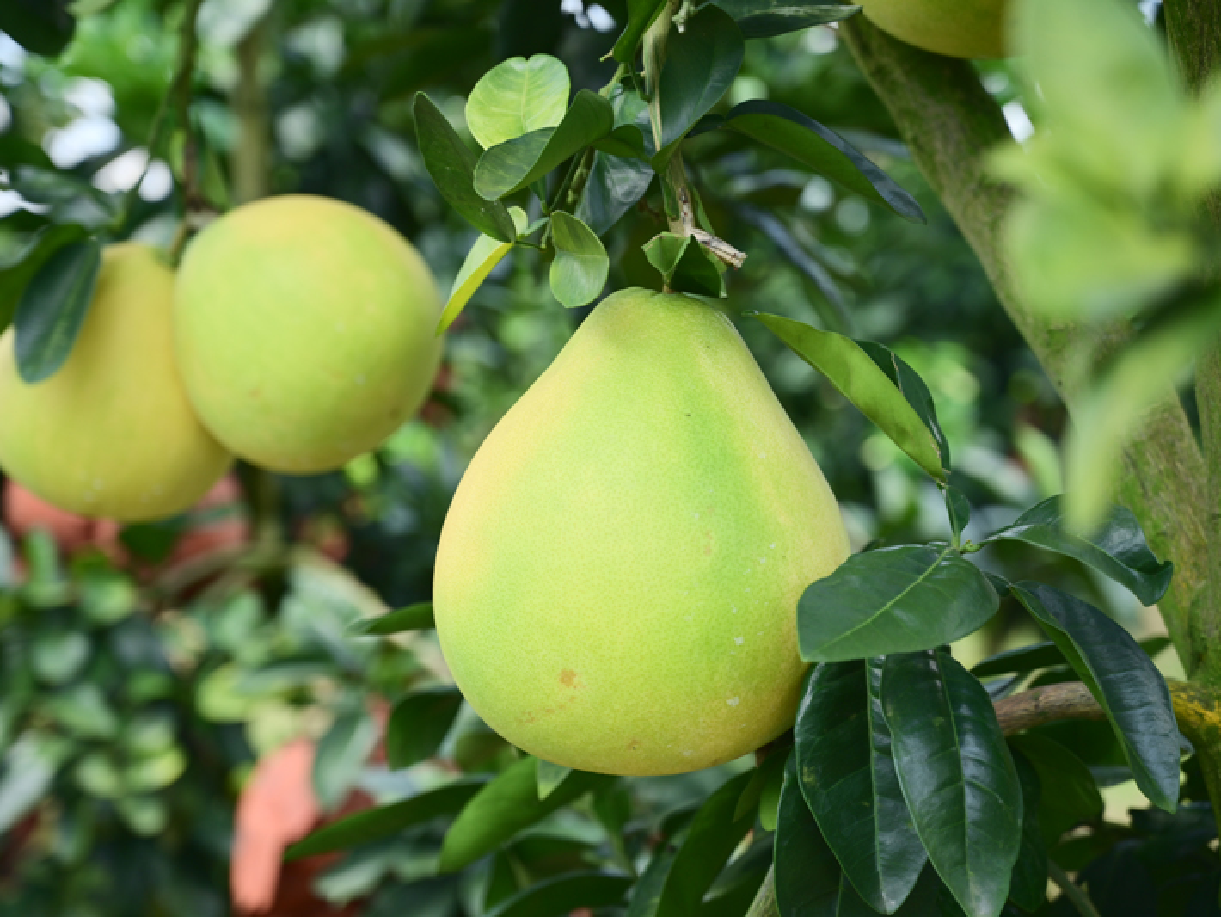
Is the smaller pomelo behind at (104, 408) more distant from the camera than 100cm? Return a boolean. false
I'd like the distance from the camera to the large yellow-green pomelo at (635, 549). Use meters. It's about 0.492m away.
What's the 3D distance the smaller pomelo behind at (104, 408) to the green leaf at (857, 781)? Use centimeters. Around 54.5cm, point to point.
